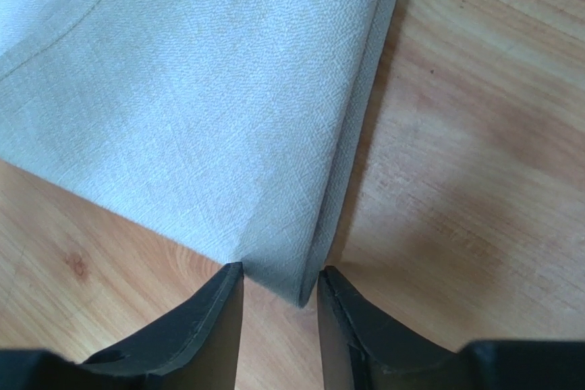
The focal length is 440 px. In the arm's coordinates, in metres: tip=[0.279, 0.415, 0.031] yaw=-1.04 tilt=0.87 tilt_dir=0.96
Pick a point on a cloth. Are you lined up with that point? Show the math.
Cloth: pixel (173, 95)
Spot straight below the gripper: (280, 275)
Gap right in the image ~ -0.044 m
Gap up in the image ~ 0.065 m
Image right, in the arm's axes = (cos(yaw), sin(yaw)) = (cos(-1.04), sin(-1.04)) = (0.506, -0.862)
Image up, in the arm's axes = (-sin(yaw), cos(yaw)) = (0.862, 0.506)
Move = gap right * image right + gap up * image up = -0.044 * (0.506, -0.862) + 0.065 * (0.862, 0.506) = (0.034, 0.071) m
Target = tip + move = (0.279, 0.415) + (0.034, 0.071) = (0.313, 0.486) m
Distance to move = sqrt(0.034**2 + 0.071**2) = 0.079 m
Lined up (within 0.02 m)? 0.079 >= 0.02, so no
